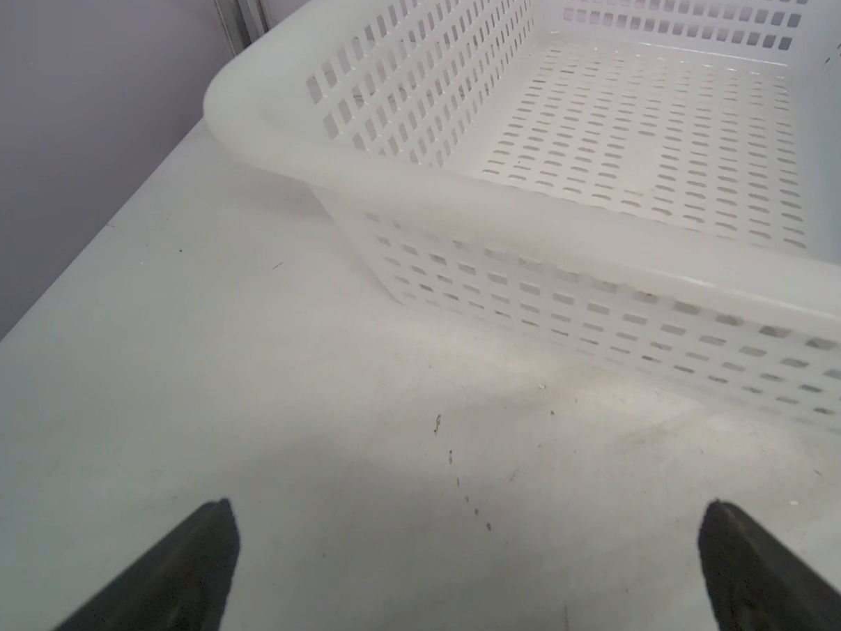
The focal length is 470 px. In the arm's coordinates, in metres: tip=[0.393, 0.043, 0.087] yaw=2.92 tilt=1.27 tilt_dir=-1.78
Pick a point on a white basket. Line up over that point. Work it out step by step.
White basket: pixel (742, 118)
Where the gripper would land: (476, 621)
Offset right in the image ≈ 0.173 m
Offset up in the image ≈ 0.241 m
Image right, in the arm's axes = (cos(yaw), sin(yaw)) = (cos(2.92), sin(2.92)) = (-0.976, 0.220)
Image up, in the arm's axes = (-sin(yaw), cos(yaw)) = (-0.220, -0.976)
Move = offset right · image right + offset up · image up = 0.173 · (-0.976, 0.220) + 0.241 · (-0.220, -0.976) = (-0.222, -0.197) m
New position = tip + move = (0.393, 0.043) + (-0.222, -0.197) = (0.171, -0.154) m
Length of the move = √((-0.222)² + (-0.197)²) = 0.297 m
Lined up before the move (within 0.02 m)? 0.297 ≥ 0.02, so no
